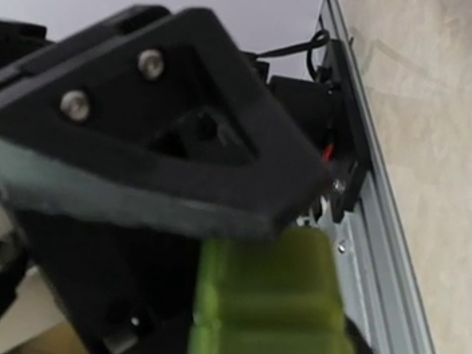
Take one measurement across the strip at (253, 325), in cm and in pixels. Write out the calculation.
Physical size ≈ 2.4 cm
Opposite edges: (192, 325), (346, 325)
Size in the image = 346 − 192 = 154 px
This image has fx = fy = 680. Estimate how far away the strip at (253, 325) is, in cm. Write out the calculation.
Distance = focal length × physical size / size in the image = 680 × 2.4 / 154 = 10.6 cm
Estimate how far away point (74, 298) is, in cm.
16.2
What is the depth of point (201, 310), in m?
0.107
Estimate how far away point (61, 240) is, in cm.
15.9
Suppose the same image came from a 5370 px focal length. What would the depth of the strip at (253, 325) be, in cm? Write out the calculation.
Distance = focal length × physical size / size in the image = 5370 × 2.4 / 154 = 83.7 cm
